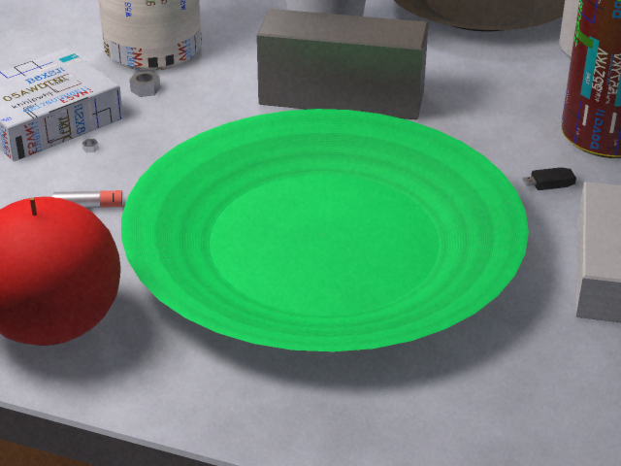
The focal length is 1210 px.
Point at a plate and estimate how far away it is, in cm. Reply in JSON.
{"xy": [324, 230], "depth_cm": 74.8}
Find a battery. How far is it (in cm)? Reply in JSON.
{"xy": [93, 198], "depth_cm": 76.6}
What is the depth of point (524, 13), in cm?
98.4
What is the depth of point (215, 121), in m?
0.86
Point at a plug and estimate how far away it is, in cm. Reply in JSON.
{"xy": [550, 179], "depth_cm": 78.7}
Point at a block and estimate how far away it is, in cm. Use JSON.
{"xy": [342, 62], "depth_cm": 84.1}
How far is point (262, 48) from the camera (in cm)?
84.6
